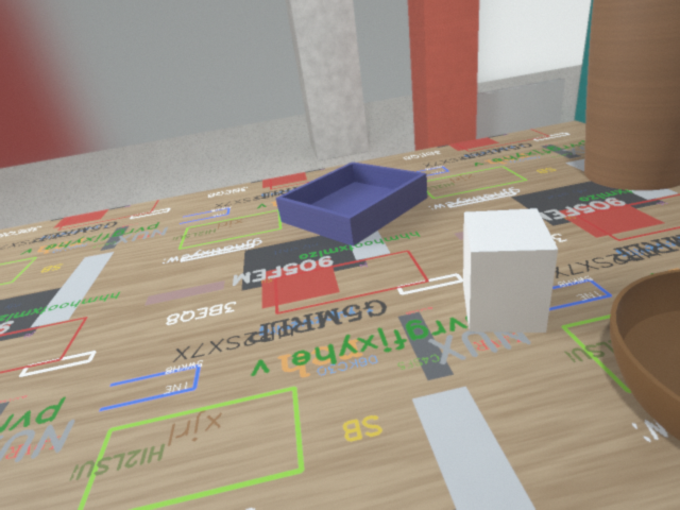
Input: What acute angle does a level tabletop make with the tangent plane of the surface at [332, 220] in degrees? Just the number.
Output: 89
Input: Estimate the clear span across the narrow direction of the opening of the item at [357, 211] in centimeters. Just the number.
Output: 6.4
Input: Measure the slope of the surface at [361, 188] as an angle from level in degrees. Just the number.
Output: 2
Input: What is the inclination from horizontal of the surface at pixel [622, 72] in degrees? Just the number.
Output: 85
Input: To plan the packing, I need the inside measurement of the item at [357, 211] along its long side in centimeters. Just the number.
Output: 7.3
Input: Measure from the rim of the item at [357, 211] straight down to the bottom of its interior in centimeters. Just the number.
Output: 1.5
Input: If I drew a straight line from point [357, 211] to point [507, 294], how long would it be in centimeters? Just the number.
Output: 11.0
